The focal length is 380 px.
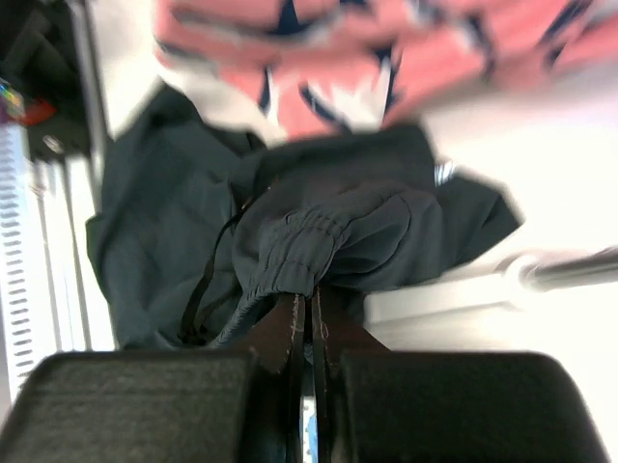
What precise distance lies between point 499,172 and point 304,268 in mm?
384

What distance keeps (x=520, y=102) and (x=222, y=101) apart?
0.355 meters

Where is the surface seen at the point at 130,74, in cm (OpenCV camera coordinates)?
(-21.7, -19.2, 44.7)

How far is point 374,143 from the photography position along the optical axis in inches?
15.77

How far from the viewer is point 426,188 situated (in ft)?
1.321

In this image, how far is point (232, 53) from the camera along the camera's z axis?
38.4cm

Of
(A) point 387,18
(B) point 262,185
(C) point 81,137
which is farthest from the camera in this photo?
(C) point 81,137

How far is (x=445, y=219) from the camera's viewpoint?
0.399m

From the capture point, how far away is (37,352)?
0.395 metres

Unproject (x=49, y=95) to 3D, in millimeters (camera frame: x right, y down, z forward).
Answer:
(-299, -159, 425)

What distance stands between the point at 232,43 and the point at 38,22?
183 mm

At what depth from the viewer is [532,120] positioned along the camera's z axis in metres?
0.444

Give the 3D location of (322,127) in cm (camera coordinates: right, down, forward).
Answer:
(1.0, -12.1, 42.3)

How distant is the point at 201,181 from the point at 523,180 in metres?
0.362

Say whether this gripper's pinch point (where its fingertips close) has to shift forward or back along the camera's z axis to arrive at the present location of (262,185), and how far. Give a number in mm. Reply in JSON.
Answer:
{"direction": "forward", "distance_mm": 235}

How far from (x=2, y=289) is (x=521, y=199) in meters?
0.584

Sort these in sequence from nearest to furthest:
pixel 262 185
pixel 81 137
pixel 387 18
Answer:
1. pixel 387 18
2. pixel 262 185
3. pixel 81 137

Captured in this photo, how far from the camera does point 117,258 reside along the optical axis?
38.2 centimetres

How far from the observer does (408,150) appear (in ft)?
1.341

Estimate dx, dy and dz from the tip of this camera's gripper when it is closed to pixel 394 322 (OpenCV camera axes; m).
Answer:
(0.088, 0.073, 0.252)

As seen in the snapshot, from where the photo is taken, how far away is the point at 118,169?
0.394 meters

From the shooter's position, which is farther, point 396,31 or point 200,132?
point 200,132

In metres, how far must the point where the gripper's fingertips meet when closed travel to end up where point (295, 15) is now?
0.269

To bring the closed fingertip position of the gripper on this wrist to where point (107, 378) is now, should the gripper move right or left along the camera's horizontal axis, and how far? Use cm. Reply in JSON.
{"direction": "left", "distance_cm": 1.6}

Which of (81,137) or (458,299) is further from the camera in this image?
(81,137)

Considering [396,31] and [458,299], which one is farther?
[458,299]

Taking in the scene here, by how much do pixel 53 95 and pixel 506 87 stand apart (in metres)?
0.529
